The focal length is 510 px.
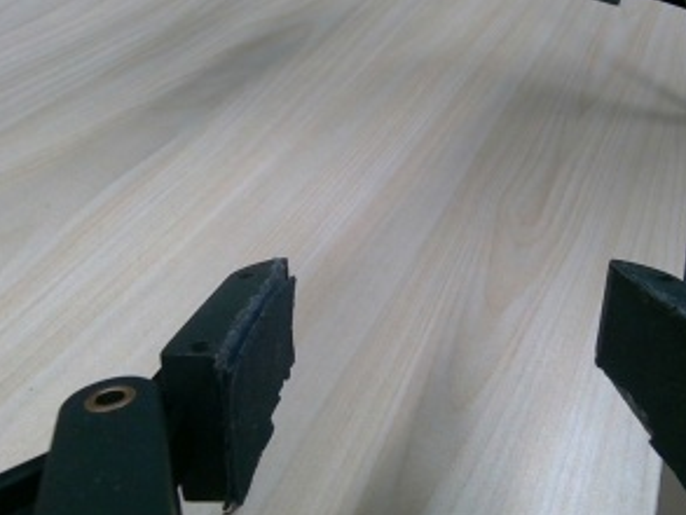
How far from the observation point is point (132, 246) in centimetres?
20.2

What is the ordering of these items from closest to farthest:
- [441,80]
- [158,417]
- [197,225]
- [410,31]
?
[158,417] → [197,225] → [441,80] → [410,31]

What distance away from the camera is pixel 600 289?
197 millimetres

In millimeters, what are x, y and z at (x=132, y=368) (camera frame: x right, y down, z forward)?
(-67, 36, 171)

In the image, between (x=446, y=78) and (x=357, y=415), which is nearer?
(x=357, y=415)

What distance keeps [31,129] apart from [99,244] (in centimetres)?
7.8

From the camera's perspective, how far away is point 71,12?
11.92 inches

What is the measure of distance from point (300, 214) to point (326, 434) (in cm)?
9.4

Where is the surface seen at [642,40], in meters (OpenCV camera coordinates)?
(0.209, -0.152, 0.332)

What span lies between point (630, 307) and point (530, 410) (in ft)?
0.29

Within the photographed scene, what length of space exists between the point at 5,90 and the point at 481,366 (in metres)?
0.25

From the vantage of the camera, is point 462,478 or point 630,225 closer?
point 462,478

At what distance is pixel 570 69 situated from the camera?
302 mm

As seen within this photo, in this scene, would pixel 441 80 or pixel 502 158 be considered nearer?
pixel 502 158

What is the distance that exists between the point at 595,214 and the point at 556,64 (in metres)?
0.13

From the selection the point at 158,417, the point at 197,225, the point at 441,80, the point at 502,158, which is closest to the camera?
the point at 158,417

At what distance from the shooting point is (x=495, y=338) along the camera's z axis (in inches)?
7.13

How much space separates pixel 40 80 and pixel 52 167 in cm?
6.5

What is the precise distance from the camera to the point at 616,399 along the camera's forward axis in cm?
16.7

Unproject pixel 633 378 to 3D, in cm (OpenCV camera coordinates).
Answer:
(5.2, 2.2, 8.5)

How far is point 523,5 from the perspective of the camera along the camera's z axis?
0.35m

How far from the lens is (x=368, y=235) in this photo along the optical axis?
0.21 m

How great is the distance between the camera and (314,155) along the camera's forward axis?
0.782 ft
